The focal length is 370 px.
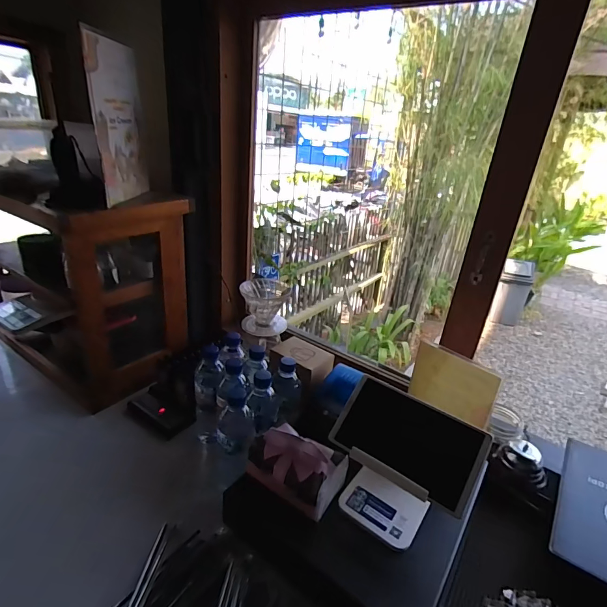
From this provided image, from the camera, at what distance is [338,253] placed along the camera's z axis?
2862 millimetres

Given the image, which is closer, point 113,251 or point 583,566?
point 583,566

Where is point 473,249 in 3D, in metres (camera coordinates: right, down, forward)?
(0.326, -0.103, 0.716)

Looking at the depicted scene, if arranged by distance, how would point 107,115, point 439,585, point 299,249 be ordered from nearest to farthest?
1. point 439,585
2. point 107,115
3. point 299,249

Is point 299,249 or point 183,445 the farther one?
point 299,249

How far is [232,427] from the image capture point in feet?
2.098

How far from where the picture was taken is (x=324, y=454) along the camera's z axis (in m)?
0.590

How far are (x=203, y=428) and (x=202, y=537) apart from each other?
0.239 m

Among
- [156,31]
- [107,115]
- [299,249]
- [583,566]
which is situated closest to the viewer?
[583,566]

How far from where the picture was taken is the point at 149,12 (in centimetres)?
78.4

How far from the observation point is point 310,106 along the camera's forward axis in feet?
6.774

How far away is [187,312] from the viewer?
101.9cm

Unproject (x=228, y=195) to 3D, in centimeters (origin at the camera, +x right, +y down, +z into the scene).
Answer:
(-19.6, -28.4, 99.0)

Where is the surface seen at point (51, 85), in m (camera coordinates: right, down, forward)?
(-0.675, -0.584, 1.007)

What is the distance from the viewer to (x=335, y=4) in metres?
0.858

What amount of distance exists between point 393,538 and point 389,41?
2.794 metres

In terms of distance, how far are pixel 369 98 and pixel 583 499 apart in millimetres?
2540

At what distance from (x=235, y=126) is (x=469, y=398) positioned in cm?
80.0

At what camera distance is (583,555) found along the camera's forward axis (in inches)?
23.00

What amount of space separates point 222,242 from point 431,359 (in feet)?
2.087

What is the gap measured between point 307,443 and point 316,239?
212.4cm

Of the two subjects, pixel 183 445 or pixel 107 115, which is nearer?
pixel 107 115

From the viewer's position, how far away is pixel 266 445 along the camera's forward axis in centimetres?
60.6
